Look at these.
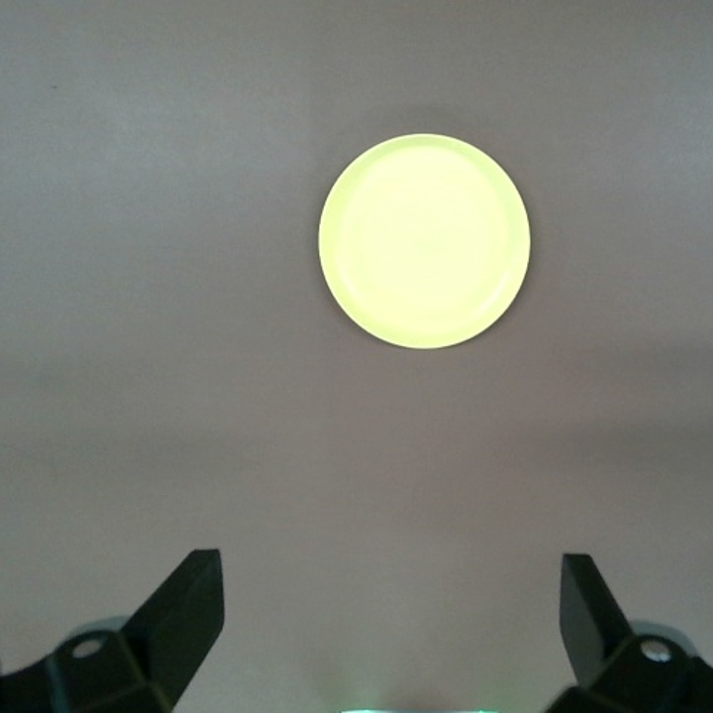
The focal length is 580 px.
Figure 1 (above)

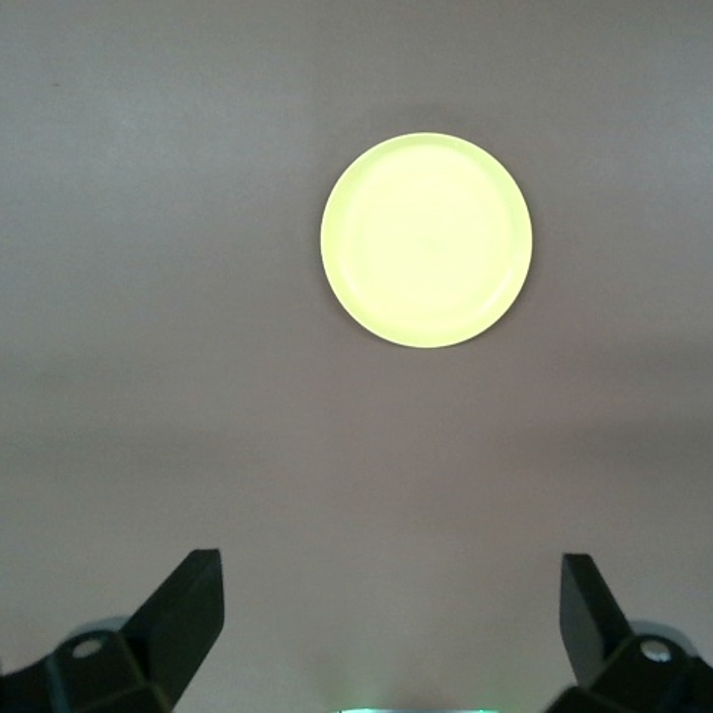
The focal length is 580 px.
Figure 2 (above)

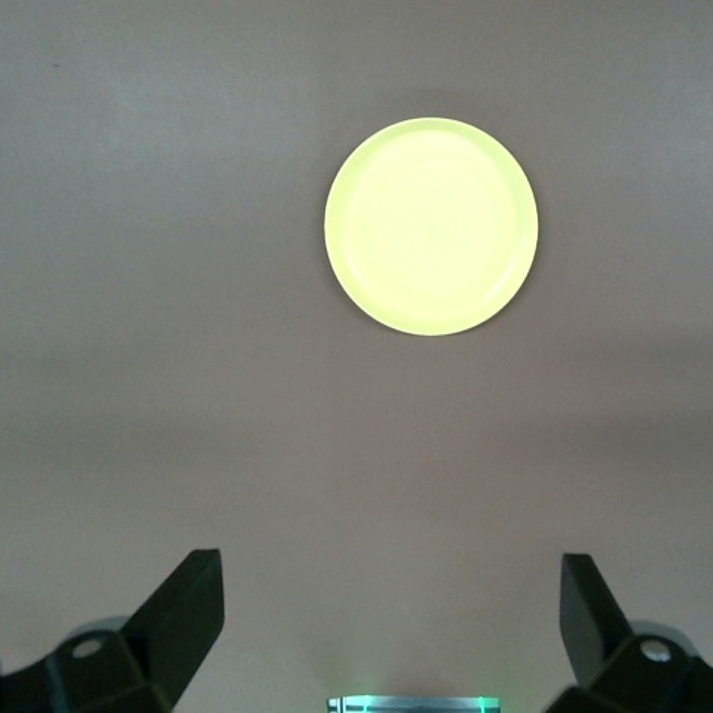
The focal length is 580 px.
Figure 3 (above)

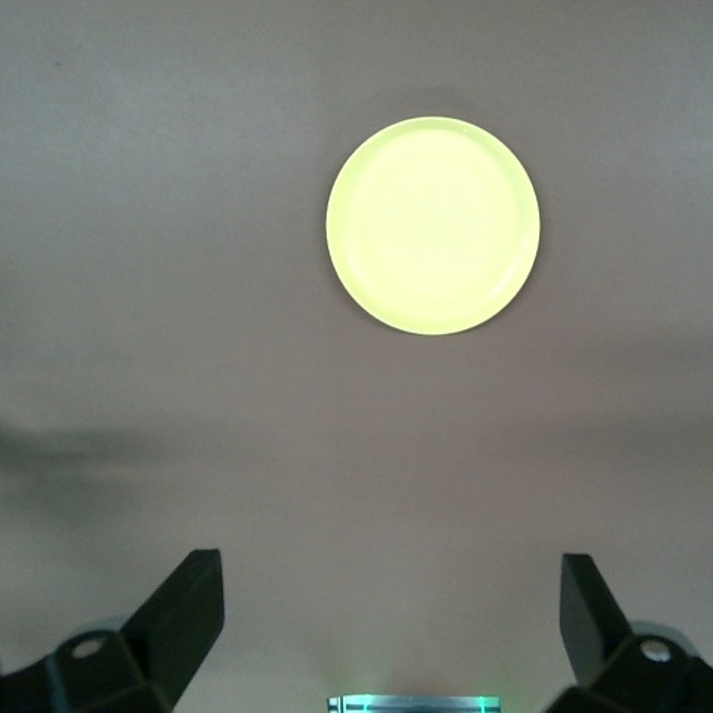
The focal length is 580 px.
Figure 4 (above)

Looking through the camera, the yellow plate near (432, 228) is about 0.512 metres away.
